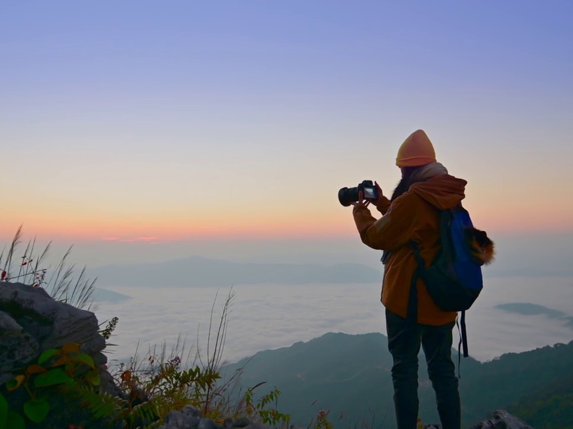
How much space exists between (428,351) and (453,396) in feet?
1.17

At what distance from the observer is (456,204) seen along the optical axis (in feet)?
11.5

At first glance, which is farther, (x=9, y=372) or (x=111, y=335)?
(x=111, y=335)

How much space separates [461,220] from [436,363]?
3.49 ft

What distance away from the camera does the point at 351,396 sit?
163 feet

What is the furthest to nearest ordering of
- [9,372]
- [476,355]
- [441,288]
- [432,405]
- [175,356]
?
[476,355] > [432,405] > [175,356] > [441,288] > [9,372]

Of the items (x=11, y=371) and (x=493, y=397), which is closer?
(x=11, y=371)

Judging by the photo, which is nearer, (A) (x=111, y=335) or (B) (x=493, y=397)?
(A) (x=111, y=335)

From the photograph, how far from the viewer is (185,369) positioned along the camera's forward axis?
11.4ft

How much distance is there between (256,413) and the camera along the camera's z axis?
3.76 metres

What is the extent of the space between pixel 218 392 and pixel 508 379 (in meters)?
47.7

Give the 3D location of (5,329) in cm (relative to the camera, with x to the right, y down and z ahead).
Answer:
(-154, 63, 270)

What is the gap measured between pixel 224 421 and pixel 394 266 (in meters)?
1.61

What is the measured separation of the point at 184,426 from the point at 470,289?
81.7 inches

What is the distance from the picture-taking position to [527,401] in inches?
1235

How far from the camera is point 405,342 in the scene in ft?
11.4

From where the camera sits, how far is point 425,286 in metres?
3.41

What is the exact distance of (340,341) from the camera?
70553 millimetres

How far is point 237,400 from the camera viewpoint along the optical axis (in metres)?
3.97

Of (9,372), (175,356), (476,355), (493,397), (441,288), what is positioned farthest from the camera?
(476,355)

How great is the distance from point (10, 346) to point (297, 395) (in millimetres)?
50127

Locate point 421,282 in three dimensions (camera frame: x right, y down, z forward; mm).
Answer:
(959, 482, 3433)

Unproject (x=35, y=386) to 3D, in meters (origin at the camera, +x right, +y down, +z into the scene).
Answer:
(-1.36, 0.94, 2.66)
